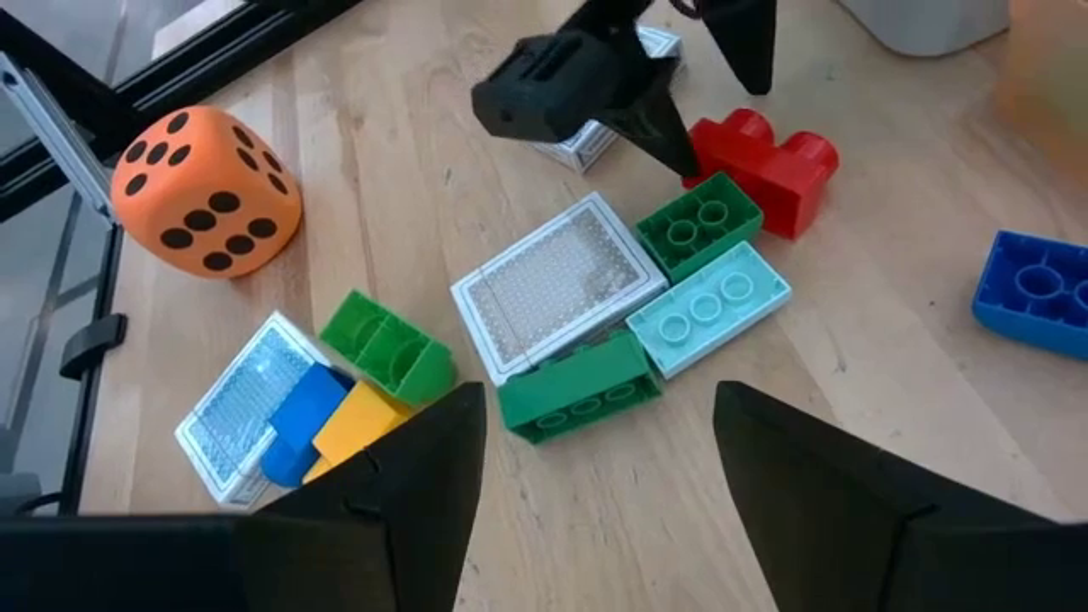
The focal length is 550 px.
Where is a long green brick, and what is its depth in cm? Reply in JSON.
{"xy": [590, 385], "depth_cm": 21.9}
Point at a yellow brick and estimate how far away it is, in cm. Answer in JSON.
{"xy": [368, 415], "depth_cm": 25.2}
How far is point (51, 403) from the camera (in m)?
0.396
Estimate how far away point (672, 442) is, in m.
0.228
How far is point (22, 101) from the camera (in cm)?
44.2
